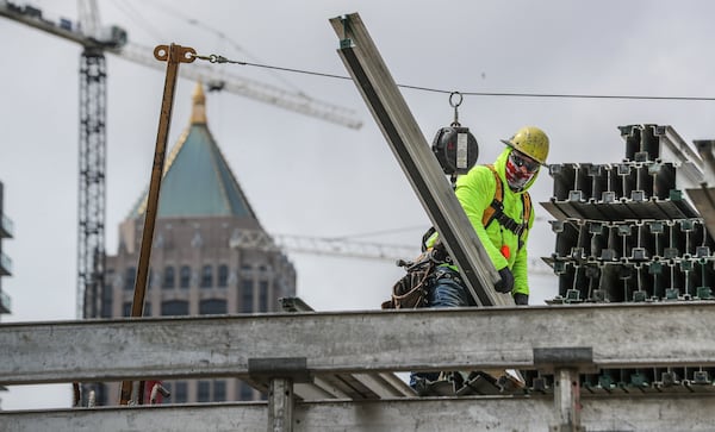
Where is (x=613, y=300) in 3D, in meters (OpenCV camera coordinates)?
(1.89, 0.63, 17.84)

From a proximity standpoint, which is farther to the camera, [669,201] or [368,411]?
[669,201]

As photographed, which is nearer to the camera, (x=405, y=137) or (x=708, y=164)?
(x=708, y=164)

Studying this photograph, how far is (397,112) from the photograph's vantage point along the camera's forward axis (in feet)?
55.6

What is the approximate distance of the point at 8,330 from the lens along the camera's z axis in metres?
15.0

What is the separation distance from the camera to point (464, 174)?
2003cm

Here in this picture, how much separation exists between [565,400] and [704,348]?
2.89ft

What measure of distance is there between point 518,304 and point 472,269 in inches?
49.1

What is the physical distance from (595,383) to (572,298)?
660mm

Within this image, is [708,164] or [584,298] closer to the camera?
[708,164]

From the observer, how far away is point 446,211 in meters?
17.3

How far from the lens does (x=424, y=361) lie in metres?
14.5

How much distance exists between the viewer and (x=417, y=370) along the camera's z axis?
14.5 meters

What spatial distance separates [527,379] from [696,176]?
6.51 ft

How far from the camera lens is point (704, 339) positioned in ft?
46.8

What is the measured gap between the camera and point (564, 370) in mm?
14406

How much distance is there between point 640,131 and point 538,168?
0.84 meters

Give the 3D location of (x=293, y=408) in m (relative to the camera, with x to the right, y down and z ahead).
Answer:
(-0.39, 1.18, 14.77)

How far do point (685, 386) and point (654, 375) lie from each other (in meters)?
0.38

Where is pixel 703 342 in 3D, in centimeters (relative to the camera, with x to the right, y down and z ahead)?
(205, 75, 1427)

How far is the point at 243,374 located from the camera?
1469 cm
